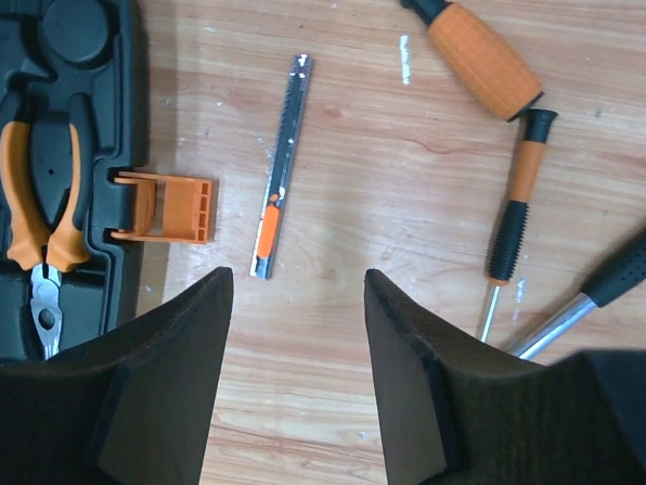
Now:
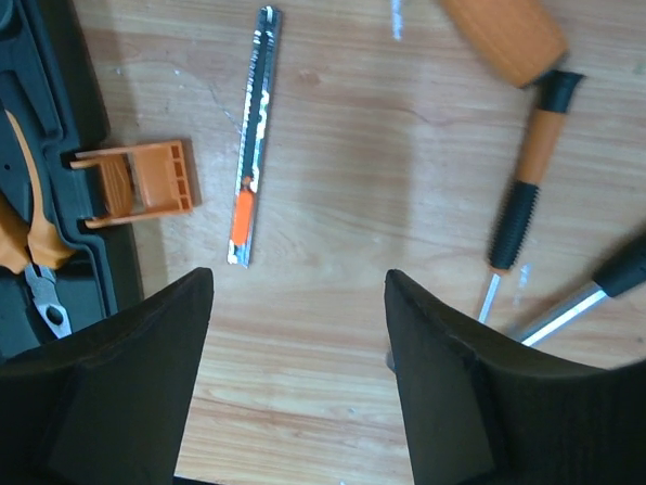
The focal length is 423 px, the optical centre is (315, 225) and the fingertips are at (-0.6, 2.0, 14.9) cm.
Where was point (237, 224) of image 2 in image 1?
[263, 238]
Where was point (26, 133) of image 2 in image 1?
[82, 146]
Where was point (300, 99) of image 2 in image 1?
[324, 129]
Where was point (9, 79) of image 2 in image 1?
[81, 100]
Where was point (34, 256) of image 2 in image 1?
[48, 257]
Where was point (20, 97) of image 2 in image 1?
[87, 115]
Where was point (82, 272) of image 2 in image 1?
[91, 280]
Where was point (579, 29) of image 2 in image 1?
[549, 82]
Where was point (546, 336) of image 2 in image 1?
[545, 347]
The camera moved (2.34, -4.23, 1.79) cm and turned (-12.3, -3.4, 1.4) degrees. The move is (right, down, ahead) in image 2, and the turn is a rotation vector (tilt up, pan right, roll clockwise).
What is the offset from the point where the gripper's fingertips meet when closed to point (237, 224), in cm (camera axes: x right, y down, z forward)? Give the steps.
Same point in image 1: (263, 238)
Lens distortion: small
Corrected for the turn = (263, 238) rotated by (12.3, 3.4, -1.4) degrees = (287, 147)
Shift in y = 147 - 224 = -77 px
Pixels from centre = 147 - 225 = -78 px
Depth = (focal length * move down - pixels from centre * move ahead) / shift = (423 * (-4.23) - (-78) * 1.79) / (-77) = (-1789.29 - (-139.62)) / (-77) = -1649.67 / (-77) = 21.4 cm
Right of the camera = (x - centre x) * depth / focal length = (237 - 315) * 21.4 / 423 = -3.9 cm
Down from the camera = (y - centre y) * depth / focal length = (224 - 225) * 21.4 / 423 = -0.1 cm
From the fingertips = (right, down, depth) - fingertips = (-3.9, -0.1, 21.4) - (-0.6, 2.0, 14.9) = (-3.3, -2.1, 6.5) cm
Between the fingers? no
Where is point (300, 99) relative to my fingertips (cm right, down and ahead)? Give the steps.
Same point in image 1: (324, 129)
Lens distortion: small
Corrected for the turn = (324, 129) rotated by (12.3, 3.4, -1.4) degrees = (347, 26)
Shift in y = 26 - 99 = -73 px
Pixels from centre = 26 - 225 = -199 px
Depth = (focal length * move down - pixels from centre * move ahead) / shift = (423 * (-4.23) - (-199) * 1.79) / (-73) = (-1789.29 - (-356.21)) / (-73) = -1433.08 / (-73) = 19.6 cm
Right of the camera = (x - centre x) * depth / focal length = (300 - 315) * 19.6 / 423 = -0.7 cm
Down from the camera = (y - centre y) * depth / focal length = (99 - 225) * 19.6 / 423 = -5.8 cm
From the fingertips = (right, down, depth) - fingertips = (-0.7, -5.8, 19.6) - (-0.6, 2.0, 14.9) = (-0.1, -7.8, 4.7) cm
Between the fingers? no
